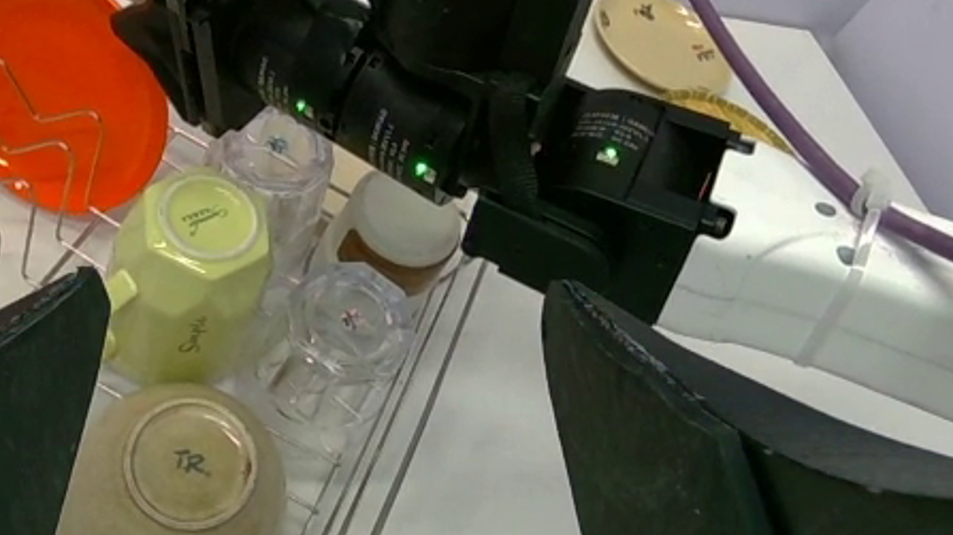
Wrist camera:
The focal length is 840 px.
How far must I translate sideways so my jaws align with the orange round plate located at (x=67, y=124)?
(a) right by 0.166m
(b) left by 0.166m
b

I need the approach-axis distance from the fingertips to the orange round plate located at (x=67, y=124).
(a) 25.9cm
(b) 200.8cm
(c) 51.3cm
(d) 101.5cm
a

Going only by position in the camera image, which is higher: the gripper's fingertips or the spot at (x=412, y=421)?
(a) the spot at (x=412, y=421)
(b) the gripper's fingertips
b

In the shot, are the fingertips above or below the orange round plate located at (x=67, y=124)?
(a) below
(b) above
a

